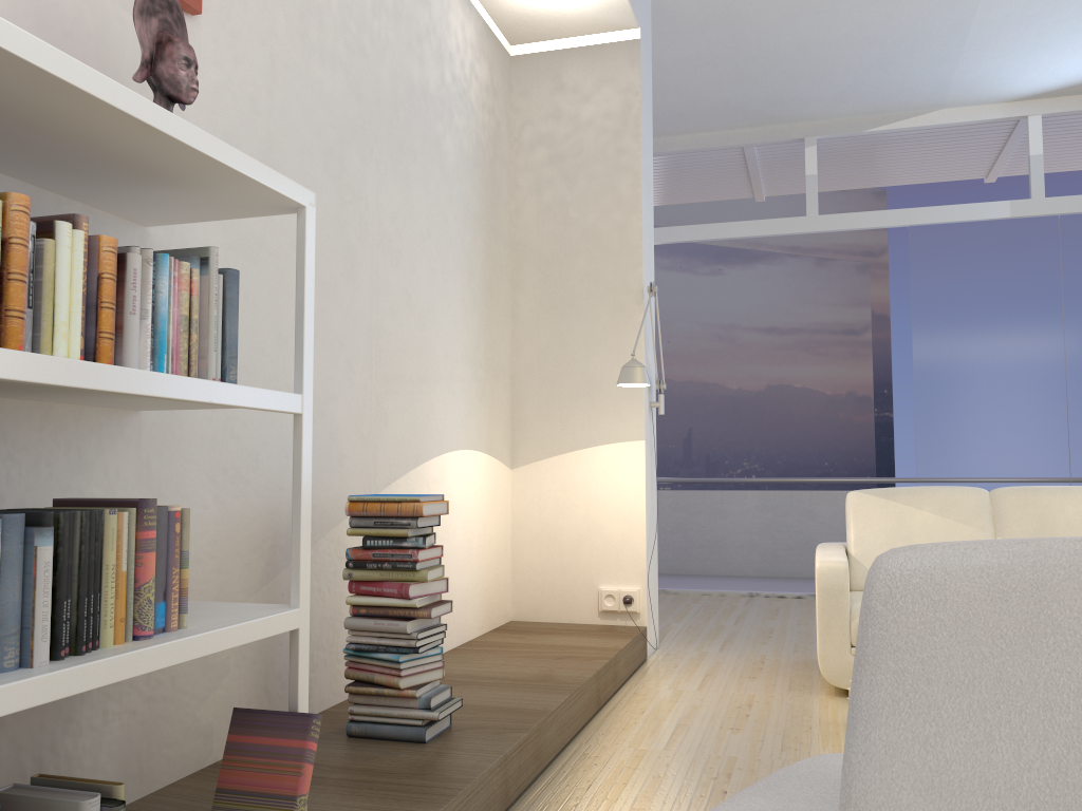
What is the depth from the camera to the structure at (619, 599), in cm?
468.4
